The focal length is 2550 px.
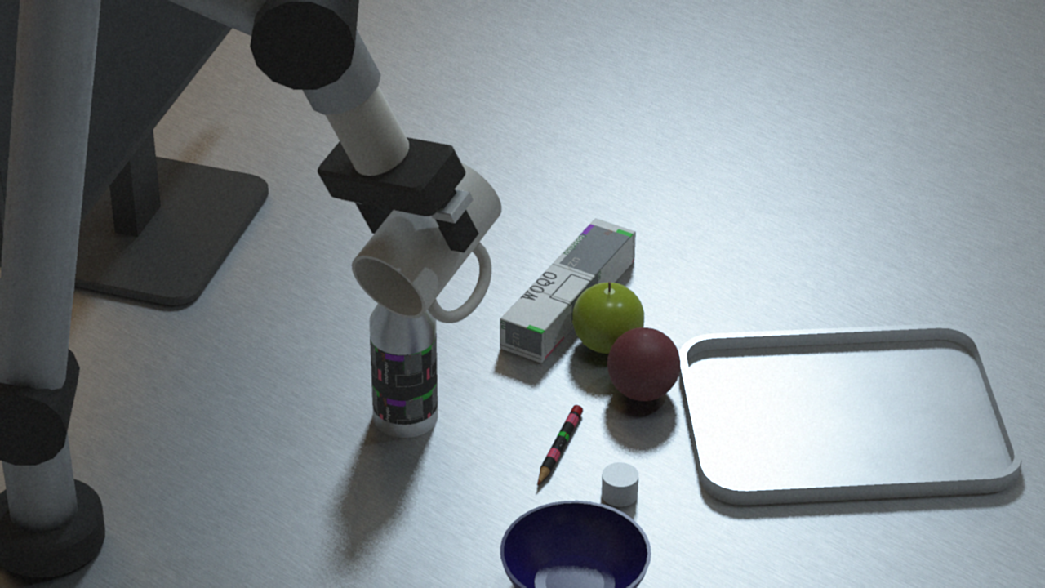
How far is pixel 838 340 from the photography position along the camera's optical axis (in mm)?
2384

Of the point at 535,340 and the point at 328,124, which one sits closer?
the point at 535,340

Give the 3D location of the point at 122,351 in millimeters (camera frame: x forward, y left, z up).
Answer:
(2375, 373, -54)

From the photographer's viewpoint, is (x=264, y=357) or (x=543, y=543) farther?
(x=264, y=357)

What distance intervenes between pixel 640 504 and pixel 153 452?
435 millimetres

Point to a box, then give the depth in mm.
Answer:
[562, 288], 2397 mm

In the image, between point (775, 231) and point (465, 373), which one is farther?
point (775, 231)

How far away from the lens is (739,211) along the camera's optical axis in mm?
2560

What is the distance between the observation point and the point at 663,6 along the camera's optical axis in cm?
288.0

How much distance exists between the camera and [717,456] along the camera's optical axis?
225.7 cm

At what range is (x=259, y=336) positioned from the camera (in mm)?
2394

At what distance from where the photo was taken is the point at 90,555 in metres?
2.14

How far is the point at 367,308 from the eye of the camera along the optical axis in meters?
2.43

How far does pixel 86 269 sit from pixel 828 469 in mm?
746

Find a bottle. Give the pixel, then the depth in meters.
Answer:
(403, 372), 2.234 meters

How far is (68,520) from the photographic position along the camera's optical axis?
2.13 m

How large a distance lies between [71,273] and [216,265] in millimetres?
489

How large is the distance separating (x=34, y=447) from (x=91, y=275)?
0.42m

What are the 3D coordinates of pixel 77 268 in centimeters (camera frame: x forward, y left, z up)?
(246.2, 43.0, 2.5)
